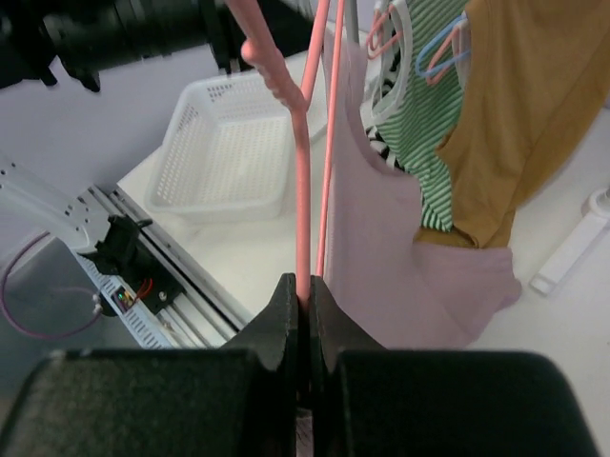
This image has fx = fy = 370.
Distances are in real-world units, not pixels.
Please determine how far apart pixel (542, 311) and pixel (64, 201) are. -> Roughly 71.0 centimeters.
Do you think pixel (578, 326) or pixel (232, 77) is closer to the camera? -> Pixel (578, 326) is nearer.
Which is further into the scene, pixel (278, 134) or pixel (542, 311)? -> Farther: pixel (278, 134)
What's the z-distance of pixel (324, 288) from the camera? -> Pixel (324, 288) sits about 12.5 centimeters away.
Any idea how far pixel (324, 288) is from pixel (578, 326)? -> roughly 54.6 centimeters
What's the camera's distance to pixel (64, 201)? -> About 53.8 centimeters.
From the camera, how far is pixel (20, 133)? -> Close to 71.6 centimeters.
